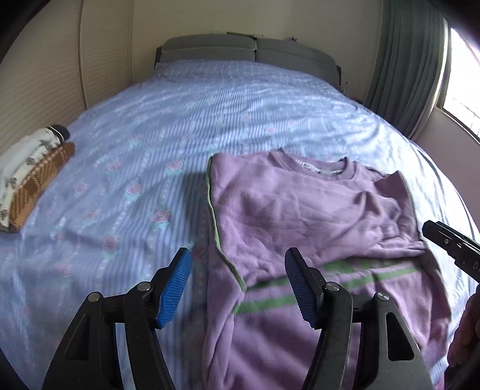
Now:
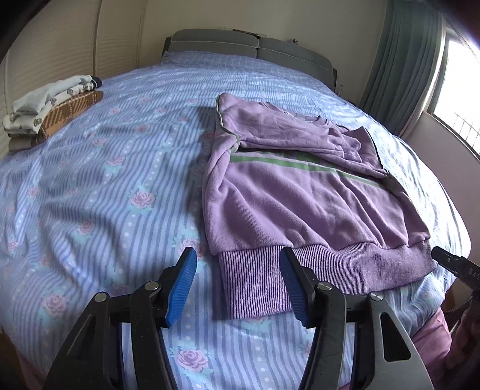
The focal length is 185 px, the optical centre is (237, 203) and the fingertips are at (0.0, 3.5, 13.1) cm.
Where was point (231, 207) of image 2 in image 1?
out of view
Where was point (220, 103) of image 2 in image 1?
[212, 180]
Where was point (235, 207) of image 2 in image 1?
out of view
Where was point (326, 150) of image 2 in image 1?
[363, 249]
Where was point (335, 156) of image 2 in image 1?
[371, 248]
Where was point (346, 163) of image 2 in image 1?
[383, 253]
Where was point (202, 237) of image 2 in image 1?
out of view
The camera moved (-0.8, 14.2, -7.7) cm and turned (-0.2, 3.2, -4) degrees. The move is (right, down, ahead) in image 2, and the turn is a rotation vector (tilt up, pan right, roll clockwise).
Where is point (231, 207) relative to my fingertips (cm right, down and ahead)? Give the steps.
In image 1: out of view, so can't triangulate
Estimated depth ≈ 15.6 cm
Right of the camera = (x - centre x) * depth / focal length = (231 - 237) * 15.6 / 185 = -0.5 cm
Down from the camera = (y - centre y) * depth / focal length = (207 - 203) * 15.6 / 185 = 0.3 cm
From the fingertips = (right, down, depth) - fingertips = (-0.5, 0.3, 15.6) - (0.0, 3.5, 13.1) = (-0.5, -3.2, 2.5) cm
Between the fingers? no
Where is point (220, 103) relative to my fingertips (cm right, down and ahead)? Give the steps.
In image 1: (212, 180)
Lens distortion: too large to triangulate
Estimated depth ≈ 27.9 cm
Right of the camera ≈ -2.9 cm
Down from the camera ≈ -17.1 cm
From the fingertips = (right, down, depth) - fingertips = (-2.9, -17.1, 27.9) - (0.0, 3.5, 13.1) = (-2.9, -20.6, 14.8) cm
Between the fingers? no
